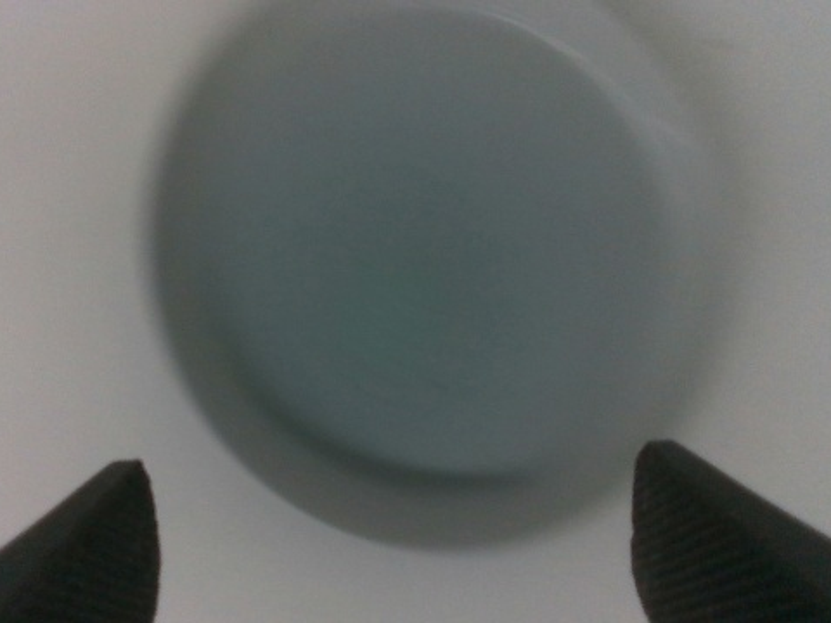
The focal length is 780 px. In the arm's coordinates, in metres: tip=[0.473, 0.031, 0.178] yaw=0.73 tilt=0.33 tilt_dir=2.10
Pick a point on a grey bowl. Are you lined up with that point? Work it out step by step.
Grey bowl: at (426, 260)
Where the gripper would land: (362, 390)
Gap right in the picture ≈ 0.022 m
Gap up in the picture ≈ 0.043 m
Picture right, in the arm's axes = (cos(yaw), sin(yaw)) = (cos(0.73), sin(0.73)) = (0.745, 0.667)
Picture up, in the arm's axes = (-sin(yaw), cos(yaw)) = (-0.667, 0.745)
Move = gap right × picture right + gap up × picture up = 0.022 × (0.745, 0.667) + 0.043 × (-0.667, 0.745) = (-0.012, 0.047) m
New position = tip + move = (0.473, 0.031) + (-0.012, 0.047) = (0.461, 0.078) m
Distance to move = √((-0.012)² + 0.047²) = 0.049 m
Lined up (within 0.02 m)? 0.049 ≥ 0.02, so no
